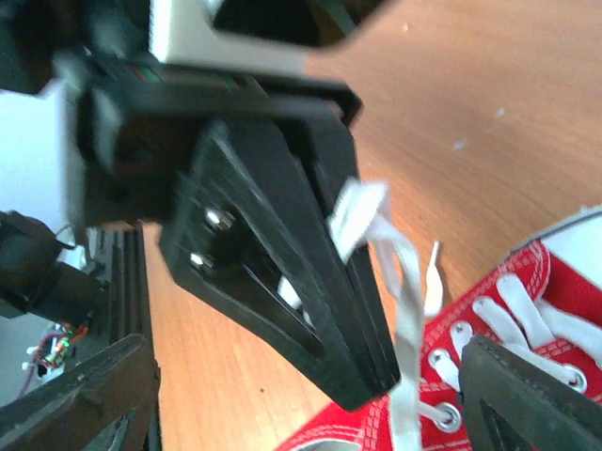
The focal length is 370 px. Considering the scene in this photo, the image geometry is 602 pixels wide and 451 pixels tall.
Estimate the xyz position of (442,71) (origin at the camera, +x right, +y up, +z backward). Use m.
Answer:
(0.128, 0.139, -0.333)

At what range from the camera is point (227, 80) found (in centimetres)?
10.2

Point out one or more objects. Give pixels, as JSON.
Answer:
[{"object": "white lace", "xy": [404, 310]}]

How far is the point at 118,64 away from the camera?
0.288 feet

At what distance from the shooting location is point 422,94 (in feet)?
1.083

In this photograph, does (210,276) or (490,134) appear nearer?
(210,276)

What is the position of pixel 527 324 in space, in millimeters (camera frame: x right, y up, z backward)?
(90, -40, -145)

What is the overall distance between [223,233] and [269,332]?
0.031m

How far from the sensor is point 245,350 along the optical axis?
0.278 metres

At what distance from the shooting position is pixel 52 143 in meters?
0.606

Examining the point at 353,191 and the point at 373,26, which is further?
the point at 373,26

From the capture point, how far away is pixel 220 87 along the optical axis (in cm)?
9.8

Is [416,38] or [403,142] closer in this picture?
[403,142]

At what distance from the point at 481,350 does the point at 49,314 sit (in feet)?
1.454

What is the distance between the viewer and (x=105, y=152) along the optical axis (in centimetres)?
8.8

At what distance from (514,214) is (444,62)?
185mm

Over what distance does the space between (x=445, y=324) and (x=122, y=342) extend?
0.135 metres

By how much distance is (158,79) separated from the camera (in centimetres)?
8.9
